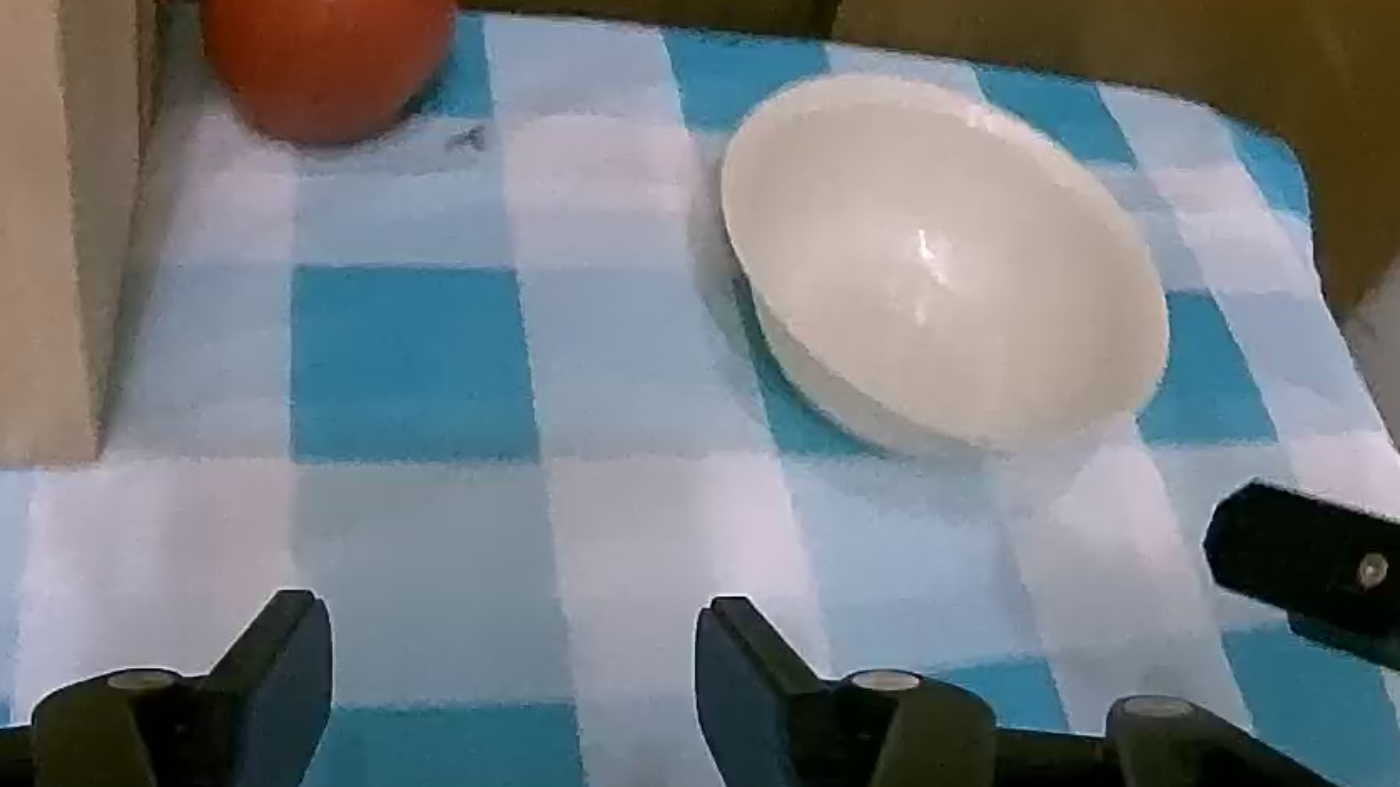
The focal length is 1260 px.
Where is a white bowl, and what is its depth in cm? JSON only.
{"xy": [946, 279], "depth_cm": 31.9}
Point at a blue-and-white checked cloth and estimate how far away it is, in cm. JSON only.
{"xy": [455, 376], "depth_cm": 28.5}
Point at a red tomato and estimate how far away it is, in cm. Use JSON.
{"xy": [324, 7], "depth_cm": 29.1}
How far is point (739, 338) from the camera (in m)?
0.305
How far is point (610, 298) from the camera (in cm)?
30.7
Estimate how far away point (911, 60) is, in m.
0.393
